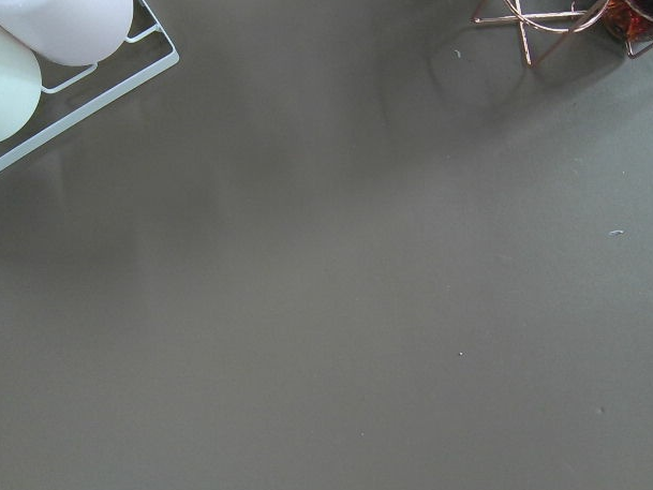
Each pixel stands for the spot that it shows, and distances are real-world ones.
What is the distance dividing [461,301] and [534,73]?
19.9 centimetres

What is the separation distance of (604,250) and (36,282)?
0.441 metres

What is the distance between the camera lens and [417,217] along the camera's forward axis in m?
0.395

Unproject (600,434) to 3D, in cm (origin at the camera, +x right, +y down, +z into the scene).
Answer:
(21.0, 14.5, 38.2)

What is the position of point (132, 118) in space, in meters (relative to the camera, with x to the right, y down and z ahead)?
(-0.153, -0.100, 0.390)

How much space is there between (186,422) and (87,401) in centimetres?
7.4

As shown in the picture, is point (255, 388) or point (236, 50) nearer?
point (255, 388)

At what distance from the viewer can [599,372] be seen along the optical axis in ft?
1.272

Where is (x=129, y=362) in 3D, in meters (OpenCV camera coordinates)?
(-0.147, 0.088, 0.371)

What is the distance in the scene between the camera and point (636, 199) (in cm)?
40.6

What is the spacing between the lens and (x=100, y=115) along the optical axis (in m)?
0.389

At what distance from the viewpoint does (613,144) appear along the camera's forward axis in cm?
41.0

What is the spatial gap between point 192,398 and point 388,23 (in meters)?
0.335

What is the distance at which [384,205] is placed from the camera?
15.52 inches

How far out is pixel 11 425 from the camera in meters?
0.361

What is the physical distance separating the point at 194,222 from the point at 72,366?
13.9 centimetres

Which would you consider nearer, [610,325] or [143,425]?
[143,425]

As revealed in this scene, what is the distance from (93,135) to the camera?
0.387 metres

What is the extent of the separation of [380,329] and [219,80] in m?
0.234

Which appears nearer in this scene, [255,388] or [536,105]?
[255,388]

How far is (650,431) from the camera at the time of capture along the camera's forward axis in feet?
1.262
